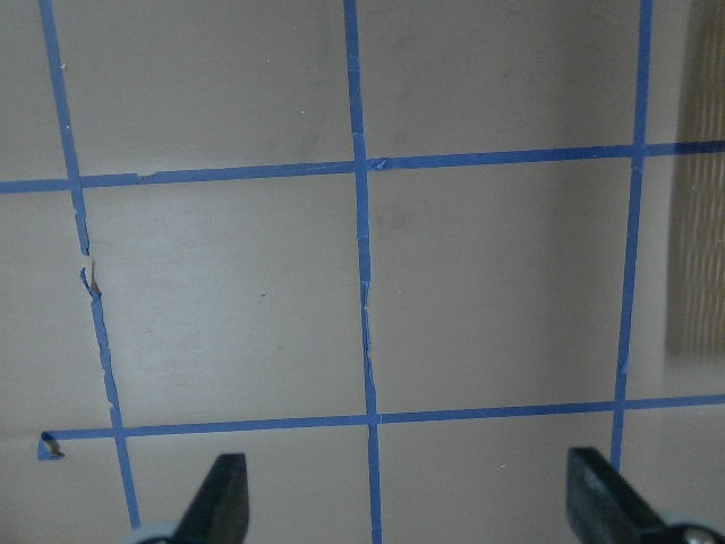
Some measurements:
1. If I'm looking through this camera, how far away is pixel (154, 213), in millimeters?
448 mm
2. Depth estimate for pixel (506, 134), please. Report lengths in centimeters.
43.6 cm
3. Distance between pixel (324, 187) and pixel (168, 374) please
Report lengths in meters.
0.225 m
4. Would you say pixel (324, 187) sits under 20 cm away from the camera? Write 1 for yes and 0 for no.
0
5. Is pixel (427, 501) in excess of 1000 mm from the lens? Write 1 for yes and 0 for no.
0
